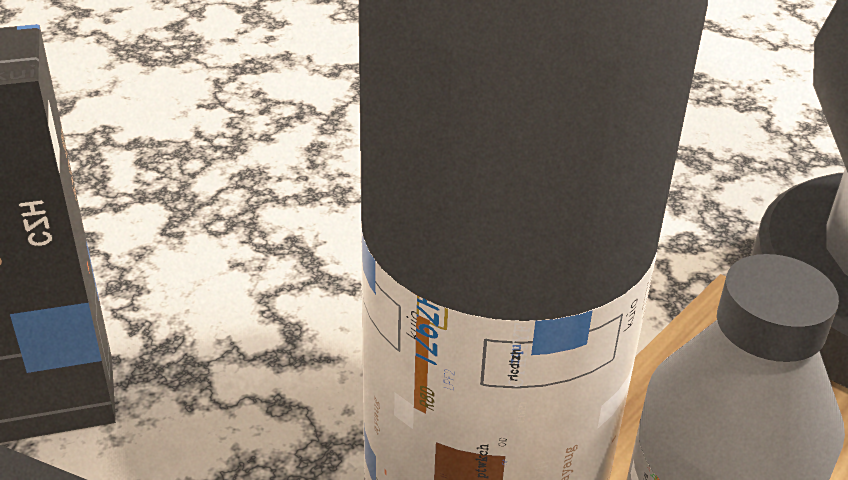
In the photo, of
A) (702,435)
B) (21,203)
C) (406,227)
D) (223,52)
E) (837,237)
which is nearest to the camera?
(406,227)

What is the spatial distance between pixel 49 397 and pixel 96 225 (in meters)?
0.15

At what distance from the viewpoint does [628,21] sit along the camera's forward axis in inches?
9.43

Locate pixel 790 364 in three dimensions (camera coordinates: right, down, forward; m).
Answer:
(0.100, 0.034, 0.293)

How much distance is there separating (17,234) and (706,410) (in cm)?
24.6

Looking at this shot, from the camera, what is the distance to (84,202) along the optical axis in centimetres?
57.9

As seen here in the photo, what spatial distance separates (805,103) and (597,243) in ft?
1.51

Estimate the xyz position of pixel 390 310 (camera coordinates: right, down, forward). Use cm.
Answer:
(-1.0, 2.0, 30.6)

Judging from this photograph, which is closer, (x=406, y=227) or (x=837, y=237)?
(x=406, y=227)

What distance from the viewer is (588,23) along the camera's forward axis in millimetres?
237

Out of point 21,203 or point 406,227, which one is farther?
point 21,203

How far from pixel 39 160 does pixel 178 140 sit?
0.26 meters

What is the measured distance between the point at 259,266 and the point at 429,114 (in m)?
0.30

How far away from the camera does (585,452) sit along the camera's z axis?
0.33 m

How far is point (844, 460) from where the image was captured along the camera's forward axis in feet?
1.48

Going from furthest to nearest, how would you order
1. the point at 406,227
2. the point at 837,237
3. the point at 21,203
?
the point at 837,237 → the point at 21,203 → the point at 406,227

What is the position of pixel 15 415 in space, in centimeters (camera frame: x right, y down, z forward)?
(-16.7, 7.2, 43.9)

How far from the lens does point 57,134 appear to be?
389mm

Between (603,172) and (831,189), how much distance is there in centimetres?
32.9

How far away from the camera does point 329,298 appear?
1.717 feet

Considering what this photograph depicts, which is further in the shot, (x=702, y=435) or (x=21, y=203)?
(x=21, y=203)

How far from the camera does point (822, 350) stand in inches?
18.88

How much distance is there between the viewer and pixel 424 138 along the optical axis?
26.0cm
